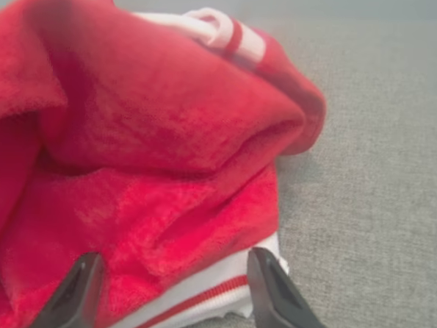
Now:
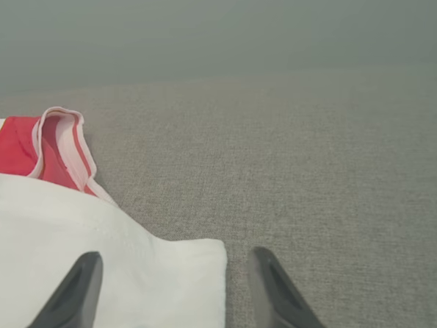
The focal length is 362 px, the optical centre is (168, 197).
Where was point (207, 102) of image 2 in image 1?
[303, 48]
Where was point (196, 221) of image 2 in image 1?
[302, 200]
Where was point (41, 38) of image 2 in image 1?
out of view
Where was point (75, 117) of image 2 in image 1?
hidden
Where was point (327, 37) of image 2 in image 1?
out of view
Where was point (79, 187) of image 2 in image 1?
hidden
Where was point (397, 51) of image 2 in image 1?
out of view
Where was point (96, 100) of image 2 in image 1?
hidden
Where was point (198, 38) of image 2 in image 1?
out of view
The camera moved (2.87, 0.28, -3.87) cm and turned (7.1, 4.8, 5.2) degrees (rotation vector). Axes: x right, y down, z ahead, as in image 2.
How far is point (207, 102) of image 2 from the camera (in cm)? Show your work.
In image 1: (303, 48)
Lens distortion: small
With the camera's turn undone = (303, 48) rotated by (-7.1, -4.8, -5.2) degrees = (254, 92)
Parallax in x = 254 - 207 = 47 px
Pixels from centre = 254 - 168 = 86 px
Depth = (focal length · move right - pixels from centre · move ahead) / parallax = (362 · 2.87 - 86 · (-3.87)) / 47 = (1038.94 - (-332.82)) / 47 = 1371.76 / 47 = 29.2 cm
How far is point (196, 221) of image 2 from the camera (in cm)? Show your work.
In image 1: (302, 200)
Lens distortion: small
With the camera's turn undone = (302, 200) rotated by (-7.1, -4.8, -5.2) degrees = (271, 234)
Parallax in x = 271 - 196 = 75 px
Pixels from centre = 271 - 168 = 103 px
Depth = (focal length · move right - pixels from centre · move ahead) / parallax = (362 · 2.87 - 103 · (-3.87)) / 75 = (1038.94 - (-398.61)) / 75 = 1437.55 / 75 = 19.2 cm
